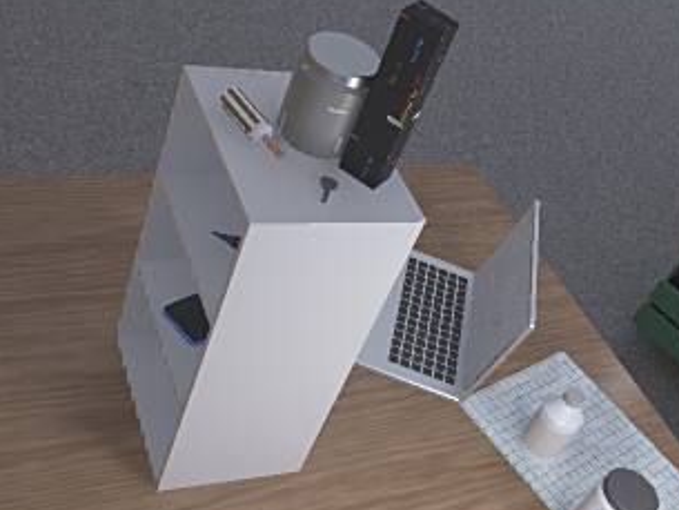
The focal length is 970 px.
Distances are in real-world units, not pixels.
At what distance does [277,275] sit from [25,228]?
63.4 centimetres

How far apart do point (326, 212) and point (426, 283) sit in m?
0.709

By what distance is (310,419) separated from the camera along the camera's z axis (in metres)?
1.232

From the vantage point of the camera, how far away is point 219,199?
1.185m

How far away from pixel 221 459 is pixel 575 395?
20.63 inches

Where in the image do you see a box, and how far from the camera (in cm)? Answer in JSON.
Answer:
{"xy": [397, 92], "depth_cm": 96.6}

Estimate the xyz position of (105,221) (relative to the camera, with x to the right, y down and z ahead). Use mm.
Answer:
(-370, -53, 1547)

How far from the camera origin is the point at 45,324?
4.466 feet

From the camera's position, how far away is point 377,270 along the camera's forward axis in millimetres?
1057

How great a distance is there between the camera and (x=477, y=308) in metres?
1.619

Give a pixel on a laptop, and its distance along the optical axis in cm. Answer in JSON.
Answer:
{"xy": [457, 317], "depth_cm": 163.0}

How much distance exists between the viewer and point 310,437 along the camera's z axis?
4.145 ft

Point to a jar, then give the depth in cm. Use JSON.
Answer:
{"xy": [326, 94], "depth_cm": 98.9}

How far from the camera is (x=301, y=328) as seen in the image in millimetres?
1084

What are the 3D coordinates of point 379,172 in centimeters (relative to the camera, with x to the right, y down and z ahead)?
(4.2, -8.6, 102.1)

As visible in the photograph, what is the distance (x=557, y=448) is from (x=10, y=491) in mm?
767

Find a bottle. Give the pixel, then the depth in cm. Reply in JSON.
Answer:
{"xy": [553, 426], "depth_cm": 141.2}

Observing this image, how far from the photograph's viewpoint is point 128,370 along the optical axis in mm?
1337
